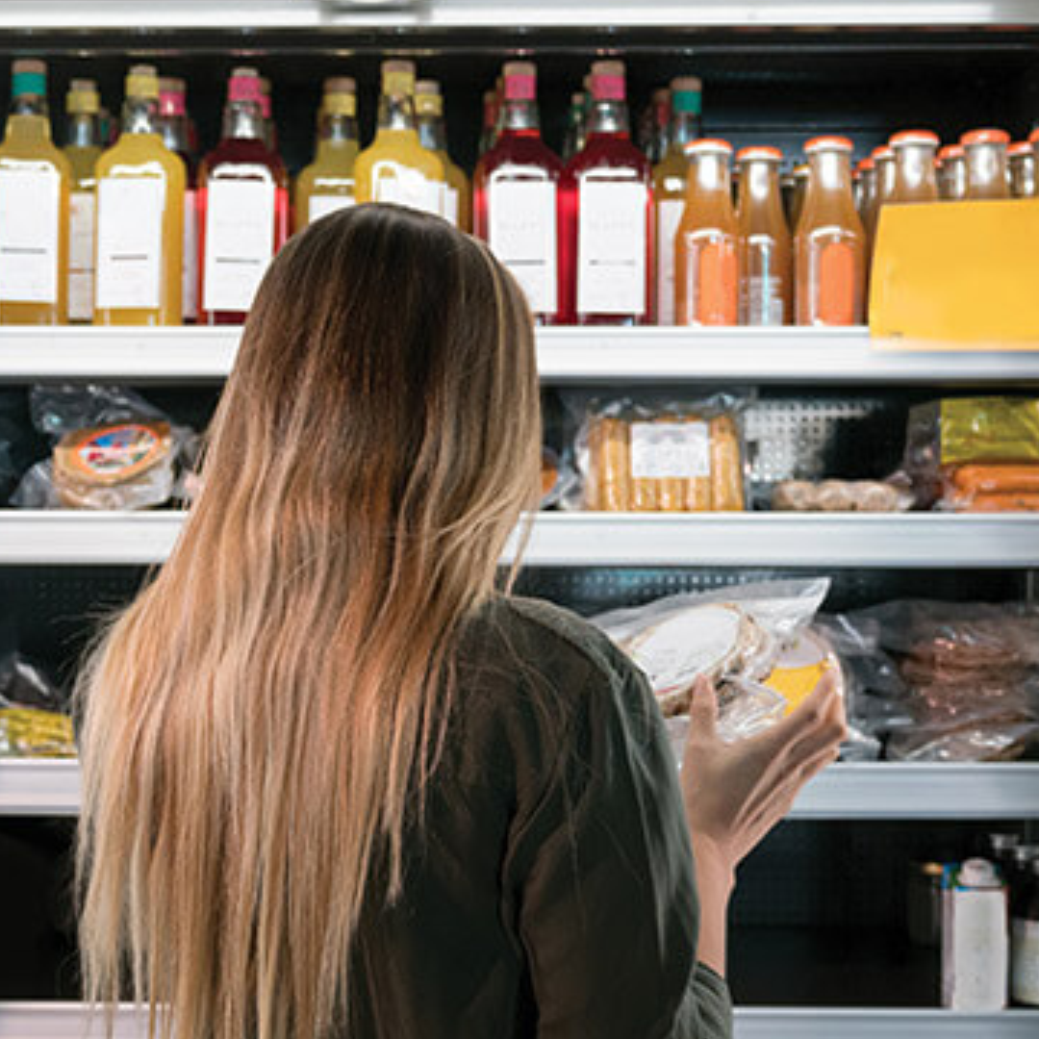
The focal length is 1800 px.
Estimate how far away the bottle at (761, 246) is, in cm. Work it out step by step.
Endpoints: (762, 145), (766, 326)
Physical size ≈ 21.9 cm
Apparent size = sqrt((766 - 762)^2 + (326 - 145)^2) = 181 px
Distance from the camera = focal length * physical size / apparent size = 1800 * 21.9 / 181 = 217.8 cm
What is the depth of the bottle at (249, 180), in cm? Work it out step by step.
Endpoints: (238, 67), (242, 324)
Physical size ≈ 29.6 cm
Apparent size = sqrt((242 - 238)^2 + (324 - 67)^2) = 257 px
Distance from the camera = focal length * physical size / apparent size = 1800 * 29.6 / 257 = 207.3 cm
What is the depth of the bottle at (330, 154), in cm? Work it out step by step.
Endpoints: (337, 76), (320, 218)
Physical size ≈ 17.2 cm
Apparent size = sqrt((337 - 320)^2 + (218 - 76)^2) = 143 px
Distance from the camera = focal length * physical size / apparent size = 1800 * 17.2 / 143 = 216.5 cm
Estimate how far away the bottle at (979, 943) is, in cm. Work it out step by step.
Endpoints: (977, 857), (974, 1012)
Physical size ≈ 18.1 cm
Apparent size = sqrt((977 - 974)^2 + (1012 - 857)^2) = 155 px
Distance from the camera = focal length * physical size / apparent size = 1800 * 18.1 / 155 = 210.2 cm
